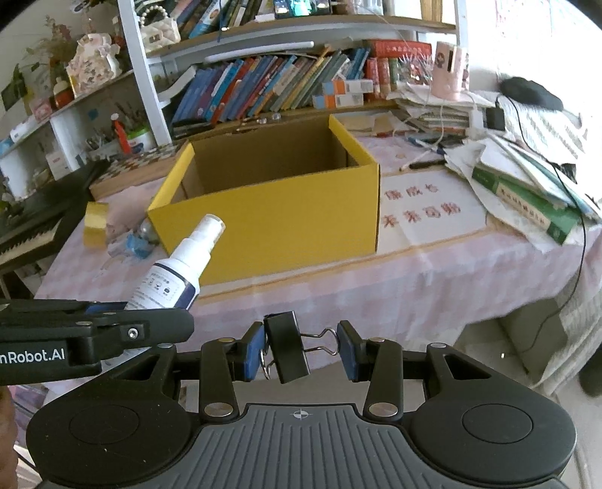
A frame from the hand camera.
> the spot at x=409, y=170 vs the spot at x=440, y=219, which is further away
the spot at x=409, y=170
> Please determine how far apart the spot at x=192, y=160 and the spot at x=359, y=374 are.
41.5 cm
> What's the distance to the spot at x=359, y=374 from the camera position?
9.6 cm
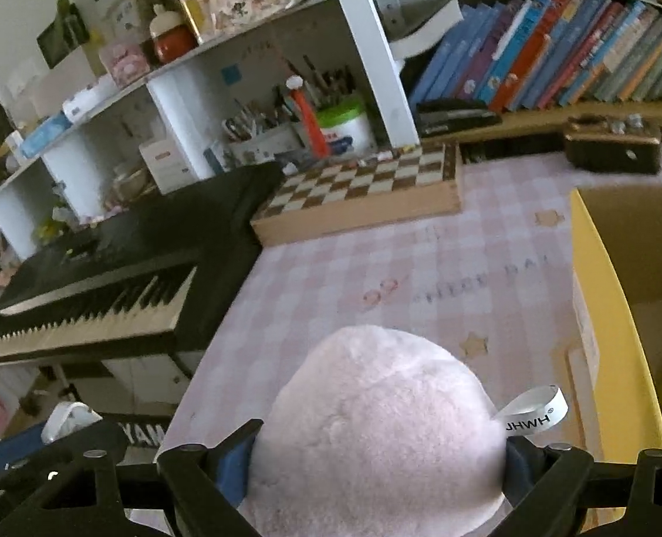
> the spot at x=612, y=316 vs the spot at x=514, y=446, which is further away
the spot at x=612, y=316
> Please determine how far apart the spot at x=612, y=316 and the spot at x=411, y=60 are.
57.9 cm
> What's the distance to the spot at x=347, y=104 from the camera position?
74.1 cm
